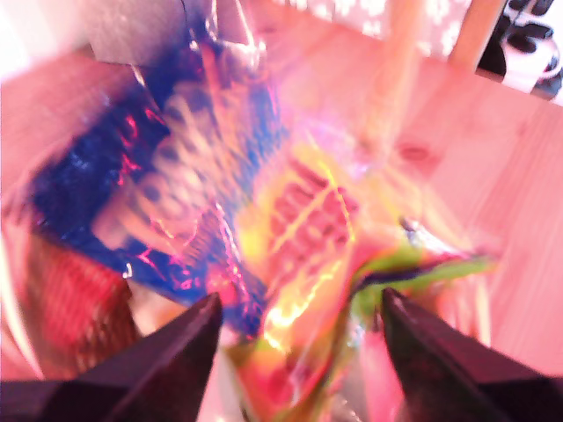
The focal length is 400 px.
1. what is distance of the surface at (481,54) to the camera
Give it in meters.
It's roughly 0.484 m from the lens.
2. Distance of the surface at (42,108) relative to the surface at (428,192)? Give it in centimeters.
Looks like 41.0 cm.
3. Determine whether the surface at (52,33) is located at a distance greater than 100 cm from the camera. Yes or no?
No
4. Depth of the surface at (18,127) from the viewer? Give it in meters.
About 0.413 m from the camera.
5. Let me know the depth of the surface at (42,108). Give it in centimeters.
The depth is 43.0 cm.
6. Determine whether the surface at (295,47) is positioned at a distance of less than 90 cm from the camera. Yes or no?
Yes
